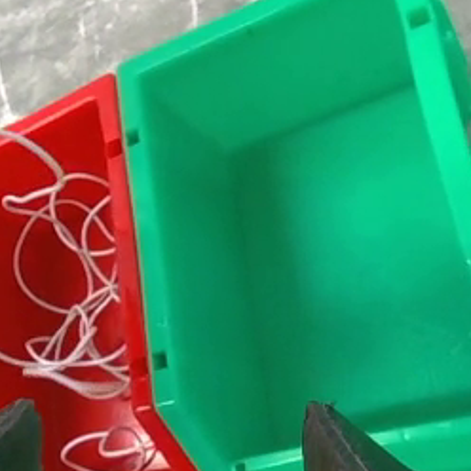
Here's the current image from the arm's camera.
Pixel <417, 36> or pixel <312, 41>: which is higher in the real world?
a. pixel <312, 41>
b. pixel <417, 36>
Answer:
b. pixel <417, 36>
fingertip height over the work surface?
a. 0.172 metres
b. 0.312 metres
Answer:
a. 0.172 metres
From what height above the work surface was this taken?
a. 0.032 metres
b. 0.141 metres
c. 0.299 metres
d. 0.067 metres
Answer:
c. 0.299 metres
